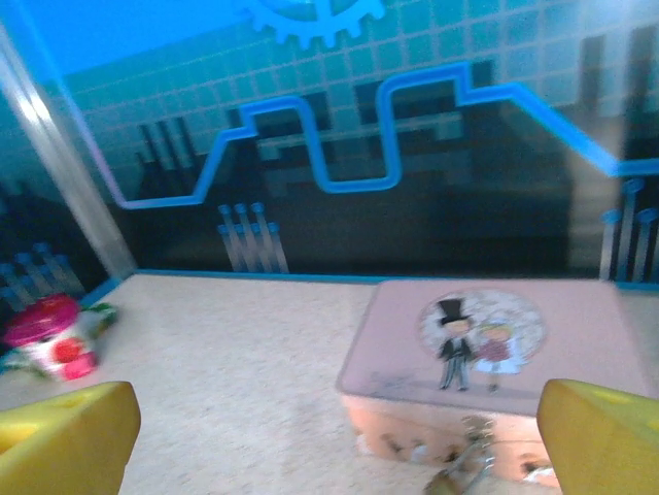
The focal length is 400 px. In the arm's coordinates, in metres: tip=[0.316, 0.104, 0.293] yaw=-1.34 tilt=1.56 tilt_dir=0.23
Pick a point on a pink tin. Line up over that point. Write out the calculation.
Pink tin: pixel (447, 353)
Going straight down, the gripper lands: below the picture
Error right in the picture ~ 0.062 m
Error up in the picture ~ 0.217 m
Picture right, in the arm's axes = (cos(yaw), sin(yaw)) = (cos(-1.34), sin(-1.34)) = (0.229, -0.973)
Picture up, in the arm's axes = (-sin(yaw), cos(yaw)) = (0.973, 0.229)
Move = error right * picture right + error up * picture up = 0.062 * (0.229, -0.973) + 0.217 * (0.973, 0.229) = (0.225, -0.011) m
New position = tip + move = (0.316, 0.104) + (0.225, -0.011) = (0.541, 0.093) m
Length of the move = sqrt(0.225**2 + (-0.011)**2) = 0.225 m
Already lined up (within 0.02 m)? 0.225 >= 0.02, so no
